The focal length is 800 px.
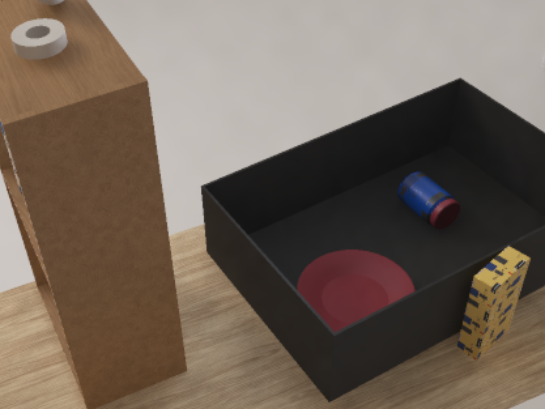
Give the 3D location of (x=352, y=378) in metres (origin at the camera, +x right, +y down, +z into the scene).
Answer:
(0.126, 0.276, 1.277)

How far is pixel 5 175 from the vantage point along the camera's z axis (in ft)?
4.11

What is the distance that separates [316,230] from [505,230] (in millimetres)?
355

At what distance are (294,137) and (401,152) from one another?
1304 mm

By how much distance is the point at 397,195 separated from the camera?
160.6 cm

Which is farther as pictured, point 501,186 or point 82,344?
point 501,186

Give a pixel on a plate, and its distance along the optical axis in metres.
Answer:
[352,285], 1.455 metres

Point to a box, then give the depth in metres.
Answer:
(492, 302), 1.248 metres

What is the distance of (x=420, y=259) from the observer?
4.965 ft

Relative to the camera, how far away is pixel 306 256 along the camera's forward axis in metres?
1.52

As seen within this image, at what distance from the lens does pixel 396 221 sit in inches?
62.58

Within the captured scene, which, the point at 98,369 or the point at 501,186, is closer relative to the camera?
the point at 98,369

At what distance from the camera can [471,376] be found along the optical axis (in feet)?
4.34

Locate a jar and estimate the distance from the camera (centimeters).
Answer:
(429, 200), 154.3 centimeters

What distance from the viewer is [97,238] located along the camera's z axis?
41.37 inches

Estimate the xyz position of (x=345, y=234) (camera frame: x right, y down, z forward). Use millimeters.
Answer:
(141, 58, 1563)

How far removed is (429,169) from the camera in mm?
1706

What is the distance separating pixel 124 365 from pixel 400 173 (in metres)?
0.75

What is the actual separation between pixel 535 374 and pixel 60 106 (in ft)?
2.88

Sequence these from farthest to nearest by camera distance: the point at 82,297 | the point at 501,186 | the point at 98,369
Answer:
the point at 501,186, the point at 98,369, the point at 82,297
